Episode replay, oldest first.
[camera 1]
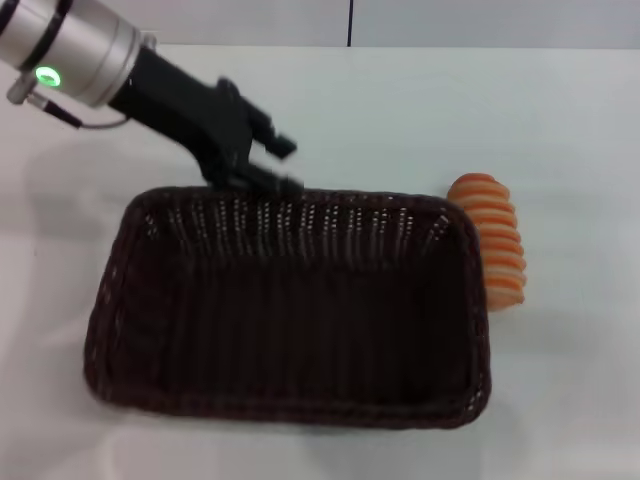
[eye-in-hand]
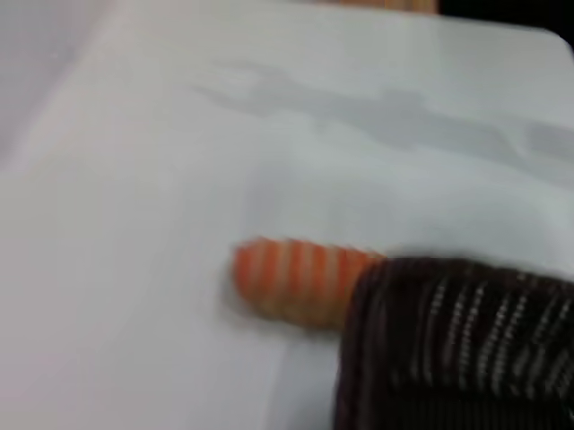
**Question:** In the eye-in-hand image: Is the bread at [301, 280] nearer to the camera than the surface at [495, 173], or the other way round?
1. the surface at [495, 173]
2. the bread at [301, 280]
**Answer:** 2

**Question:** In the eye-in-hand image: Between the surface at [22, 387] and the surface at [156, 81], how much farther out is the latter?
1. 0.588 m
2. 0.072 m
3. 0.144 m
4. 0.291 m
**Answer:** 4

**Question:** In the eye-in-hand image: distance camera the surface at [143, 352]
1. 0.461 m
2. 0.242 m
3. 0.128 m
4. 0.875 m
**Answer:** 1

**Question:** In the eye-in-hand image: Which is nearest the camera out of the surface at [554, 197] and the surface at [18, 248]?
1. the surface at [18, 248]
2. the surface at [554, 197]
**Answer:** 1

